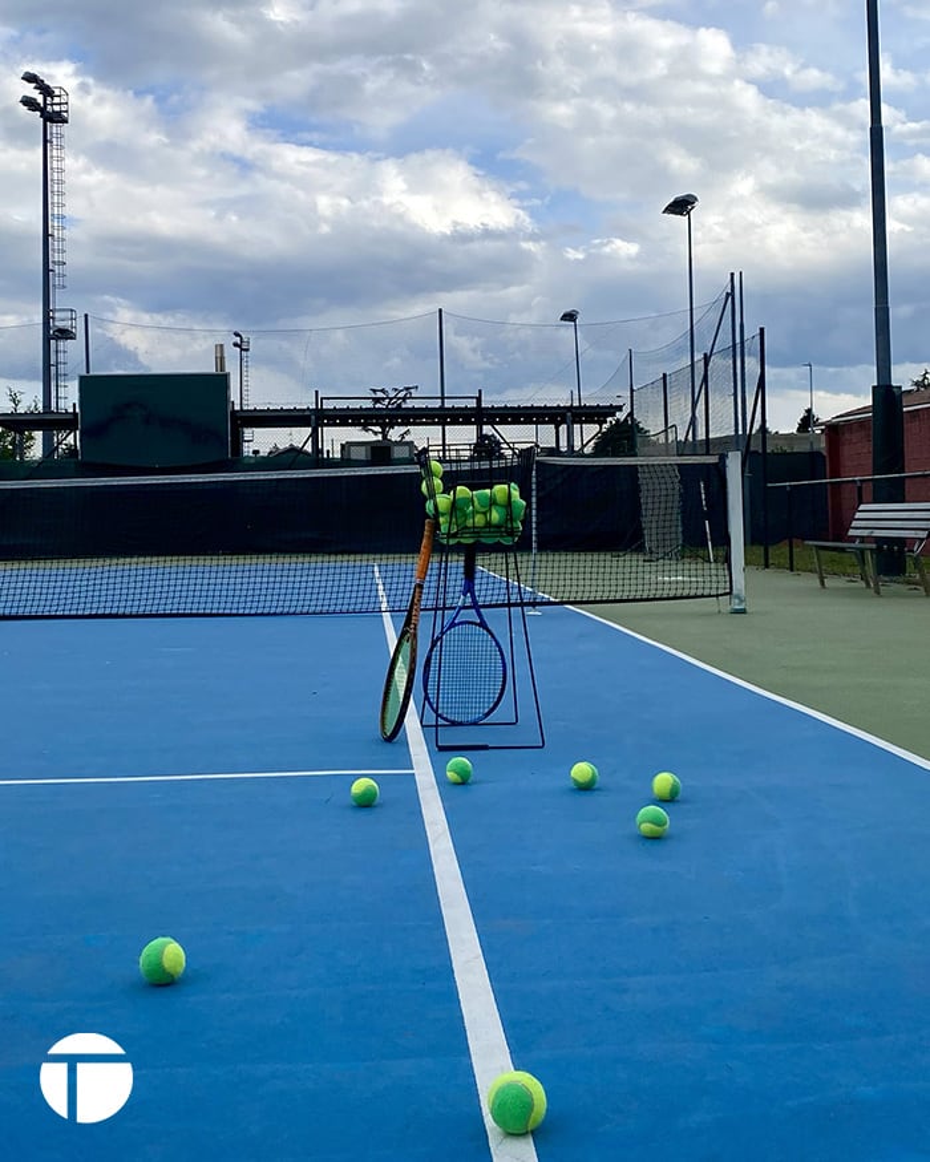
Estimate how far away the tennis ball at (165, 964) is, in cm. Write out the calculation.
Opposite edges: (162, 937), (162, 986)
True span ≈ 12.4 cm
Apparent span = 986 − 937 = 49 px
Focal length ≈ 1280 px
Depth = focal length × true span / apparent span = 1280 × 12.4 / 49 = 323.9 cm
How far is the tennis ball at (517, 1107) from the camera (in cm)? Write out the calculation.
Opposite edges: (517, 1070), (517, 1137)
True span ≈ 12.9 cm
Apparent span = 1137 − 1070 = 67 px
Depth = focal length × true span / apparent span = 1280 × 12.9 / 67 = 246.4 cm
